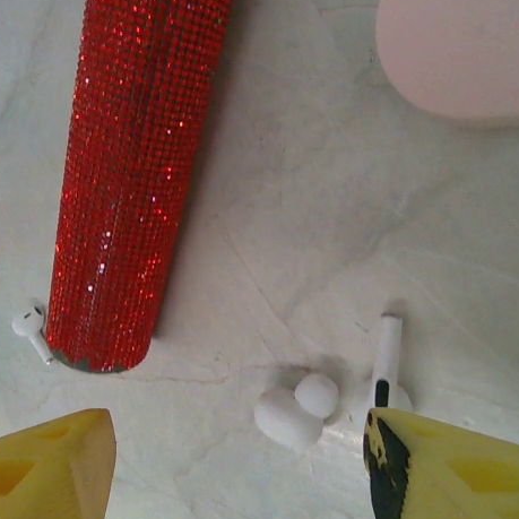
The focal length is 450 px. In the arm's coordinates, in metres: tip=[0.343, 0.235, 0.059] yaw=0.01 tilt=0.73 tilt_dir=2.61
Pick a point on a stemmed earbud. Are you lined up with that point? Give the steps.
Stemmed earbud: pixel (385, 371)
Where the gripper would land if it went straight down: (334, 371)
Gap right in the picture ≈ 0.016 m
Gap up in the picture ≈ 0.005 m
Picture right, in the arm's axes = (cos(yaw), sin(yaw)) = (cos(0.01), sin(0.01)) = (1.000, 0.010)
Picture up, in the arm's axes = (-sin(yaw), cos(yaw)) = (-0.010, 1.000)
Move = gap right × picture right + gap up × picture up = 0.016 × (1.000, 0.010) + 0.005 × (-0.010, 1.000) = (0.016, 0.005) m
New position = tip + move = (0.343, 0.235) + (0.016, 0.005) = (0.359, 0.240) m
Distance to move = √(0.016² + 0.005²) = 0.017 m
Lined up (within 0.02 m)? 0.017 < 0.02, so yes
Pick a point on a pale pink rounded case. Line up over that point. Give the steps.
Pale pink rounded case: pixel (485, 49)
Where the gripper would land if it went straight down: (334, 371)
Gap right in the picture ≈ 0.040 m
Gap up in the picture ≈ 0.074 m
Picture right, in the arm's axes = (cos(yaw), sin(yaw)) = (cos(0.01), sin(0.01)) = (1.000, 0.010)
Picture up, in the arm's axes = (-sin(yaw), cos(yaw)) = (-0.010, 1.000)
Move = gap right × picture right + gap up × picture up = 0.040 × (1.000, 0.010) + 0.074 × (-0.010, 1.000) = (0.039, 0.074) m
New position = tip + move = (0.343, 0.235) + (0.039, 0.074) = (0.382, 0.309) m
Distance to move = √(0.039² + 0.074²) = 0.084 m
Lined up already (within 0.02 m)? 0.084 ≥ 0.02, so no
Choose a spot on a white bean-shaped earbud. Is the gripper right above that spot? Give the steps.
White bean-shaped earbud: pixel (300, 408)
Where the gripper would land if it went straight down: (334, 371)
Gap right in the picture ≈ -0.007 m
Gap up in the picture ≈ -0.010 m
Picture right, in the arm's axes = (cos(yaw), sin(yaw)) = (cos(0.01), sin(0.01)) = (1.000, 0.010)
Picture up, in the arm's axes = (-sin(yaw), cos(yaw)) = (-0.010, 1.000)
Move = gap right × picture right + gap up × picture up = -0.007 × (1.000, 0.010) + (-0.010) × (-0.010, 1.000) = (-0.007, -0.010) m
New position = tip + move = (0.343, 0.235) + (-0.007, -0.010) = (0.336, 0.225) m
Distance to move = √((-0.007)² + (-0.010)²) = 0.012 m
Lined up (within 0.02 m)? 0.012 < 0.02, so yes
